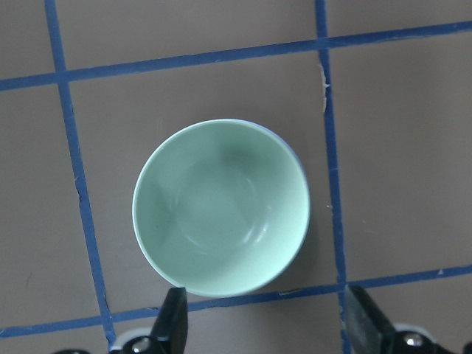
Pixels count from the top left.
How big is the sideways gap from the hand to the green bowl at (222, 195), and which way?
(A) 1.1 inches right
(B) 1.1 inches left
B
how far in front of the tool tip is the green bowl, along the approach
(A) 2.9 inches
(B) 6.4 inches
B
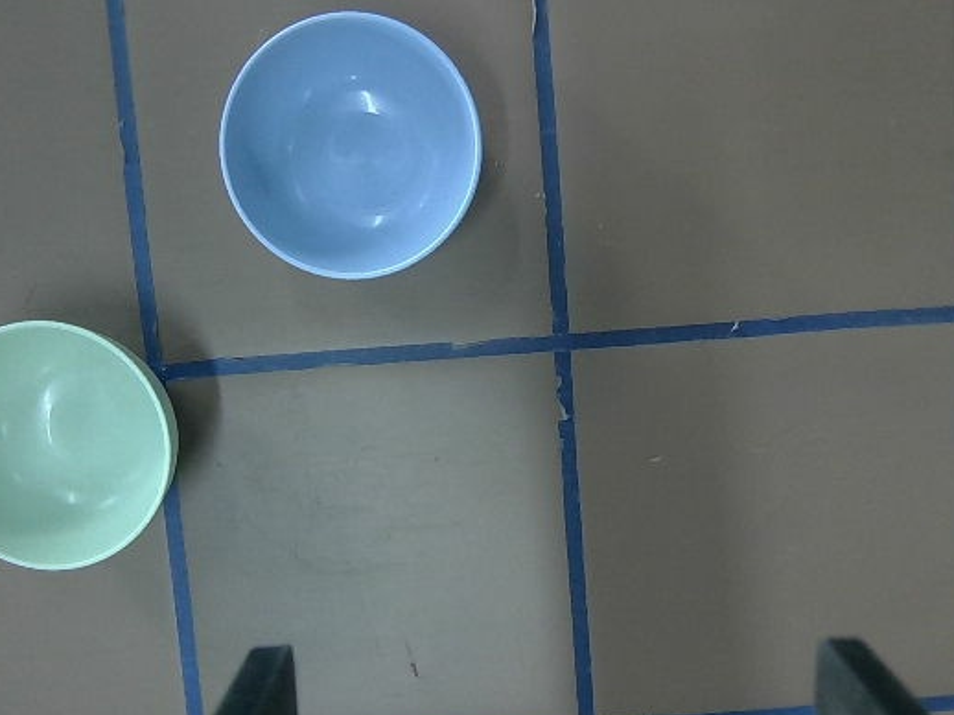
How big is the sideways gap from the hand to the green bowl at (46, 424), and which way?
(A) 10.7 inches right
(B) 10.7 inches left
B
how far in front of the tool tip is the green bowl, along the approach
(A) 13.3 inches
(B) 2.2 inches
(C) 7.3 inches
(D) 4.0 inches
A
